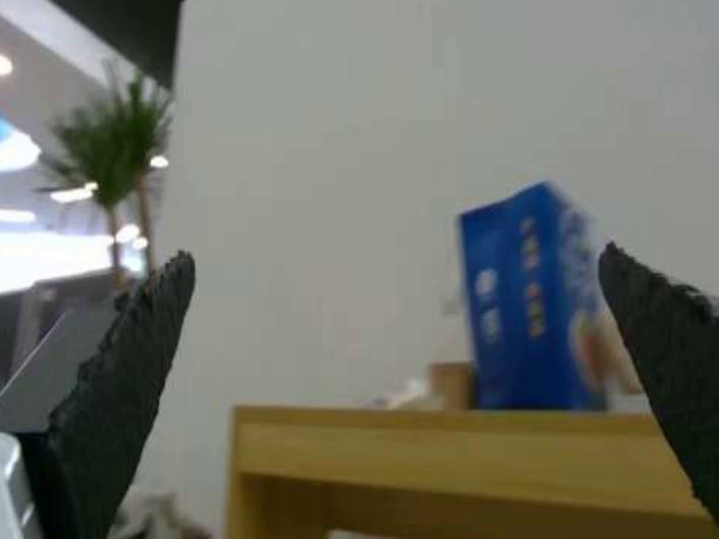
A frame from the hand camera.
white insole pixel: not in view
camera range to point (448, 78): 1.52 m
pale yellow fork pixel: pale yellow fork not visible
estimated 3D distance, point (488, 318) to the blue box near (526, 302): 0.08 m
